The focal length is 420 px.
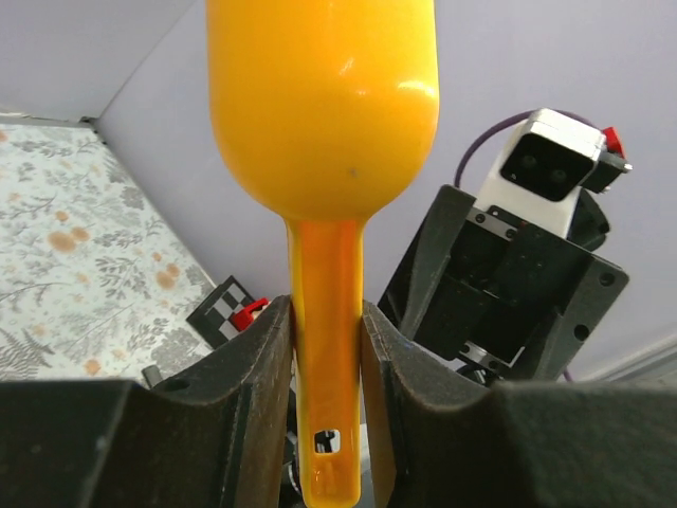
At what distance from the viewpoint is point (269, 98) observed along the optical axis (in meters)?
0.09

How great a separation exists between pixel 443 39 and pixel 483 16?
70 mm

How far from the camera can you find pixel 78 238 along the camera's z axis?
26.09 inches

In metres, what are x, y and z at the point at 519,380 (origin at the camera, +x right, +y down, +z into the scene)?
(0.102, 0.066, 0.220)

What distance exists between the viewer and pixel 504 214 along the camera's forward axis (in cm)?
25.1

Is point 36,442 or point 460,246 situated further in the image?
point 460,246

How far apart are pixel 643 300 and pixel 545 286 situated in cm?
66.0

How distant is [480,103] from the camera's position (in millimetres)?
706

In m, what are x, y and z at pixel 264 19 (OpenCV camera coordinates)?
(-0.013, -0.049, 0.085)

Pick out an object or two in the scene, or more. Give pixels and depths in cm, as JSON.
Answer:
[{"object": "yellow scoop", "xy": [323, 106], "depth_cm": 8.7}]

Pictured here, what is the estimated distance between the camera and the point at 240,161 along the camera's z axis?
0.313ft

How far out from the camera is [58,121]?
0.81m

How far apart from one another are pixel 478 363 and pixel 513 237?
0.08m

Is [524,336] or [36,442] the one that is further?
[524,336]

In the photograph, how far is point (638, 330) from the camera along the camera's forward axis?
2.466ft

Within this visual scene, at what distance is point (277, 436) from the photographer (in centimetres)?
9.8

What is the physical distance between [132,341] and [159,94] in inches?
20.36

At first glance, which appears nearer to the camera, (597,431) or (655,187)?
(597,431)
